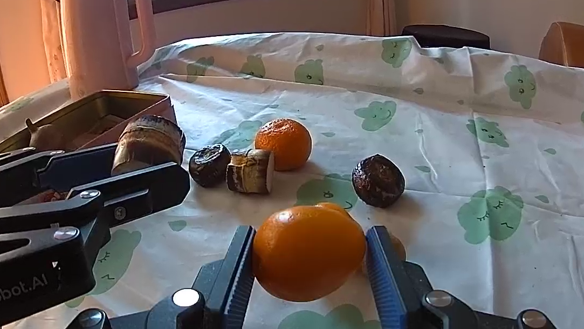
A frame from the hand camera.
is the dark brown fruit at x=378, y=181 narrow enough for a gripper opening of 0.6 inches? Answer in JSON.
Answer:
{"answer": false}
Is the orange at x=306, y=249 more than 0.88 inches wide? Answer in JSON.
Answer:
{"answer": true}
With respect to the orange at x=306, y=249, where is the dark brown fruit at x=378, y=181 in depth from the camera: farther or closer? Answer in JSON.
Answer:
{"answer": "farther"}
